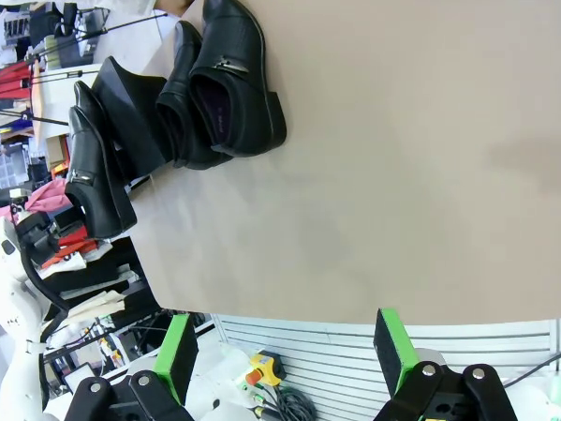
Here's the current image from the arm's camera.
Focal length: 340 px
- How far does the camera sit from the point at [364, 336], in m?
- Its depth is about 0.652 meters.
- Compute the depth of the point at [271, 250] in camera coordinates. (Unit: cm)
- Looks like 56.1 centimeters.
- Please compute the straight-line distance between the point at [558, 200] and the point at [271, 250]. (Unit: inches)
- About 16.9 inches, straight-line.
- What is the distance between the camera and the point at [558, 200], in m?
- Depth: 0.246 meters.
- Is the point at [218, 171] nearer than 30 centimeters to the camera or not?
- no
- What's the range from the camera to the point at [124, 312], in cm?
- It's 264.7 centimeters away.
